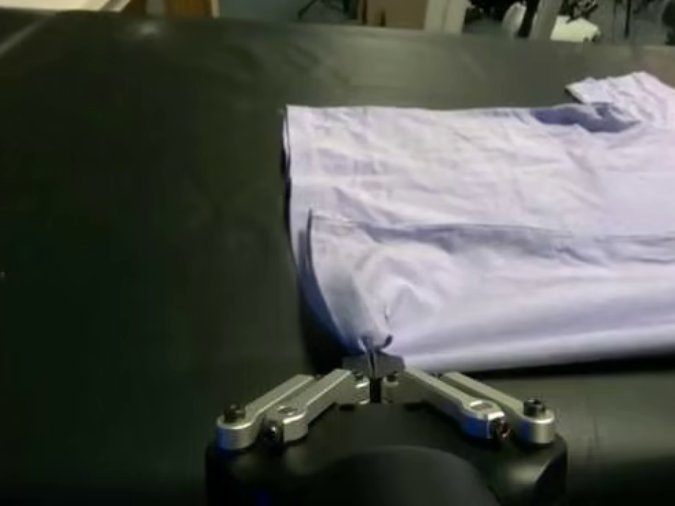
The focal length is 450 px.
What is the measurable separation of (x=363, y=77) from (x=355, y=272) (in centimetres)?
29.7

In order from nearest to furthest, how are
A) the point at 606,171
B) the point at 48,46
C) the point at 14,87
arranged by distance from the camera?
the point at 606,171 → the point at 14,87 → the point at 48,46

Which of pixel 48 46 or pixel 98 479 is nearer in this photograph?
pixel 98 479

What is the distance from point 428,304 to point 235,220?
14.0 centimetres

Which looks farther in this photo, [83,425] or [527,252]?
[527,252]

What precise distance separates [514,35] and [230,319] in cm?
307.3

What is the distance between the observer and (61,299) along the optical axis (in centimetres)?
25.2

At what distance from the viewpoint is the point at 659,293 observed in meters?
0.281

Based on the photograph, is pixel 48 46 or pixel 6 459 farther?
pixel 48 46

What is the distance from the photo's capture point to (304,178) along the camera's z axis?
343mm

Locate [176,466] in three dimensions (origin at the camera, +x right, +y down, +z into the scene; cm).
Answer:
(-6.9, 9.1, 19.4)

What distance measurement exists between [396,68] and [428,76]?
39 millimetres

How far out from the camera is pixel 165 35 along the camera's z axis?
1.769ft

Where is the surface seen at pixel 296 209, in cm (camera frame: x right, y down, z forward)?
(-2.8, -3.0, 31.6)

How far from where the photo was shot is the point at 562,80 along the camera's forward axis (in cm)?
53.0

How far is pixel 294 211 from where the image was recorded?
0.315 metres

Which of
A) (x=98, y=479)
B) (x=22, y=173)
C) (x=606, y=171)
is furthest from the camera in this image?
(x=606, y=171)

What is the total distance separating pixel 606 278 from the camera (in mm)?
288

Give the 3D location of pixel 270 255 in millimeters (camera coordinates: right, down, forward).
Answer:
(-42, 1, 288)

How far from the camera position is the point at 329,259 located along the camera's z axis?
0.916 ft

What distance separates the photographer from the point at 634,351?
0.862ft

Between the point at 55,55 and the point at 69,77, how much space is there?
0.059 metres
